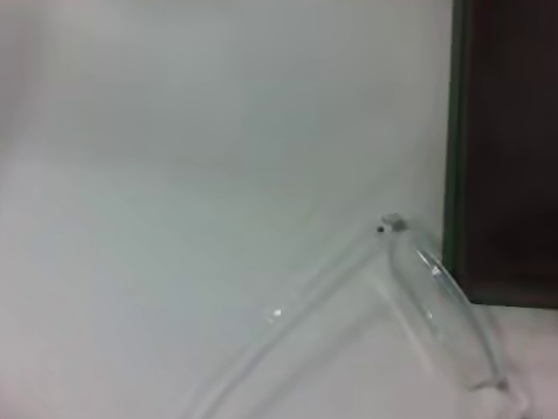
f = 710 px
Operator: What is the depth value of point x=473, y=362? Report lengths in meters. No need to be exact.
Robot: about 0.27 meters
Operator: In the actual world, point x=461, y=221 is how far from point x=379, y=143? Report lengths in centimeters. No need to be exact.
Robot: about 4 centimeters
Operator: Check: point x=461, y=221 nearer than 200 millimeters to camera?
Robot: no
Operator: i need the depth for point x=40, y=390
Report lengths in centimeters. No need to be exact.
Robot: about 26 centimeters
